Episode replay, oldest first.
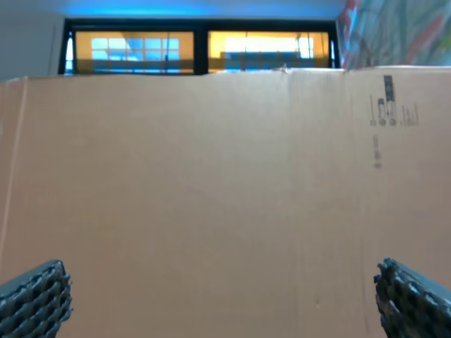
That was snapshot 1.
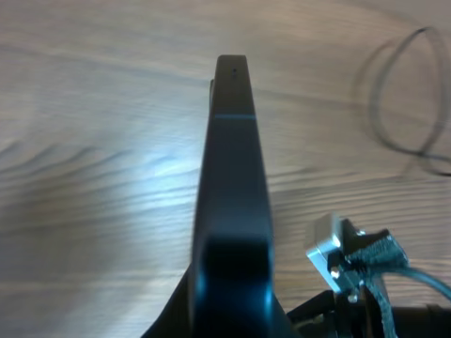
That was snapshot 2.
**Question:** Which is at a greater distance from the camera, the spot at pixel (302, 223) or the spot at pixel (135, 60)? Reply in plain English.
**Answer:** The more distant is the spot at pixel (302, 223).

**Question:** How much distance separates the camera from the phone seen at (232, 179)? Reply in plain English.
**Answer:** It's about 6.5 cm away.

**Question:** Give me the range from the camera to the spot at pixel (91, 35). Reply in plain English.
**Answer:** About 30.6 cm.

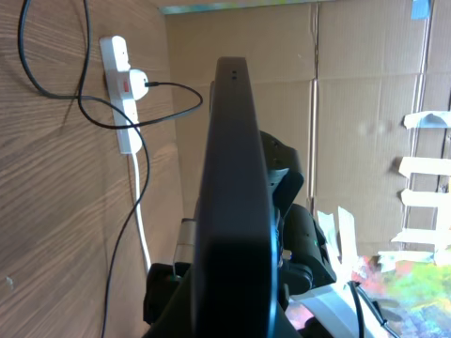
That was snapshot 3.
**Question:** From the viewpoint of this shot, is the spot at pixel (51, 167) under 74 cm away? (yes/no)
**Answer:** yes

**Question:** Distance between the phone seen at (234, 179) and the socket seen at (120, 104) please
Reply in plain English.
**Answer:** It's about 51.2 cm.

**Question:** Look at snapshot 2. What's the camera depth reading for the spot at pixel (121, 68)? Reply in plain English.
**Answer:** Close to 31.4 cm.

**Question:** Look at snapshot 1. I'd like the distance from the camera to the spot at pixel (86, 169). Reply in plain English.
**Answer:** Close to 70.3 cm.

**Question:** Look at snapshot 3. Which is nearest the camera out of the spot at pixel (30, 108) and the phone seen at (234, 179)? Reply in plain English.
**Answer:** That's the phone seen at (234, 179).

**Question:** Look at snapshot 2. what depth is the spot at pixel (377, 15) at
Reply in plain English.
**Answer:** Its depth is about 46.9 cm.

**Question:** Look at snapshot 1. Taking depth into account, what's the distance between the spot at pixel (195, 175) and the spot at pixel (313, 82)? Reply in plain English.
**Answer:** They're about 35.9 cm apart.

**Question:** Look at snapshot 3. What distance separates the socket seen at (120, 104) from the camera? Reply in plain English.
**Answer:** Looks like 52.8 cm.

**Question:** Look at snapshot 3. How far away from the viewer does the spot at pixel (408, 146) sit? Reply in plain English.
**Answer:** The camera is 99.1 cm from the spot at pixel (408, 146).

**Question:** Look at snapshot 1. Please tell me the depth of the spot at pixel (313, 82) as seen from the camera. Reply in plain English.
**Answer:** The depth is 74.2 cm.

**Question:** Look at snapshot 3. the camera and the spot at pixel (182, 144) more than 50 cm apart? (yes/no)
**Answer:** yes

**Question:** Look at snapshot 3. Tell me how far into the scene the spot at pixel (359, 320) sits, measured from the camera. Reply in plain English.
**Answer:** I'd say 35.7 cm.

